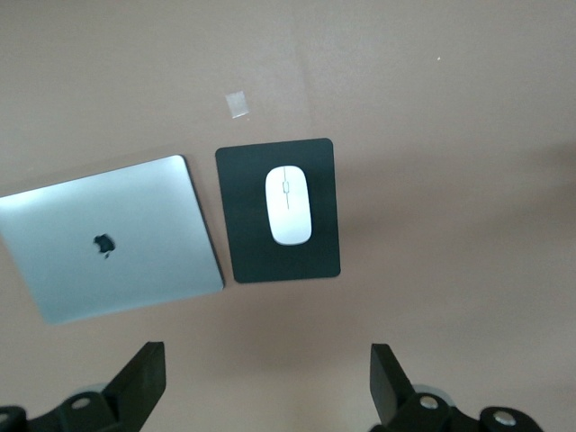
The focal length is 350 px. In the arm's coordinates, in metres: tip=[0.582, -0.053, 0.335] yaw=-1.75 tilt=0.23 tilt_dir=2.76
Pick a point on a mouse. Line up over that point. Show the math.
Mouse: pixel (286, 186)
Where the gripper would land: (294, 190)
Offset right in the picture ~ -0.009 m
Offset up in the picture ~ 0.006 m
Picture right, in the arm's axes = (cos(yaw), sin(yaw)) = (cos(-1.75), sin(-1.75)) = (-0.178, -0.984)
Picture up, in the arm's axes = (-sin(yaw), cos(yaw)) = (0.984, -0.178)
Move = offset right * picture right + offset up * picture up = -0.009 * (-0.178, -0.984) + 0.006 * (0.984, -0.178) = (0.008, 0.008) m
New position = tip + move = (0.582, -0.053) + (0.008, 0.008) = (0.590, -0.045) m
Length of the move = sqrt(0.008**2 + 0.008**2) = 0.011 m
Lined up already (within 0.02 m)? 0.011 < 0.02, so yes
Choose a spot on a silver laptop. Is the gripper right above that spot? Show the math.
Silver laptop: pixel (114, 240)
Where the gripper would land: (294, 190)
Offset right in the picture ~ -0.267 m
Offset up in the picture ~ -0.074 m
Picture right, in the arm's axes = (cos(yaw), sin(yaw)) = (cos(-1.75), sin(-1.75)) = (-0.178, -0.984)
Picture up, in the arm's axes = (-sin(yaw), cos(yaw)) = (0.984, -0.178)
Move = offset right * picture right + offset up * picture up = -0.267 * (-0.178, -0.984) + (-0.074) * (0.984, -0.178) = (-0.025, 0.276) m
New position = tip + move = (0.582, -0.053) + (-0.025, 0.276) = (0.557, 0.223) m
Length of the move = sqrt((-0.025)**2 + 0.276**2) = 0.277 m
Lined up (within 0.02 m)? 0.277 >= 0.02, so no
